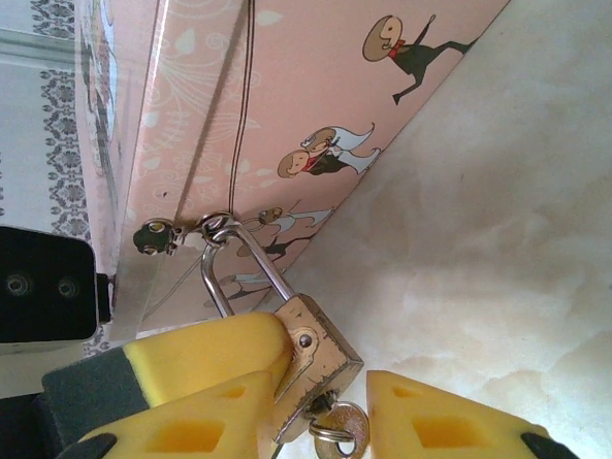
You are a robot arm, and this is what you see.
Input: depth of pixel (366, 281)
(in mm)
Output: 164 mm
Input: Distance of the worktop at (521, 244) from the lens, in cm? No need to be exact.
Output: 11 cm
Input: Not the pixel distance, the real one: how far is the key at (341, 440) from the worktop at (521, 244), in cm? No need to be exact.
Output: 7 cm
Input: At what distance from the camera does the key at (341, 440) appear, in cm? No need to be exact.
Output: 9 cm
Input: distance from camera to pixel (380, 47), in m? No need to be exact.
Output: 0.11 m
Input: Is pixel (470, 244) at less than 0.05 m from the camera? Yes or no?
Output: no
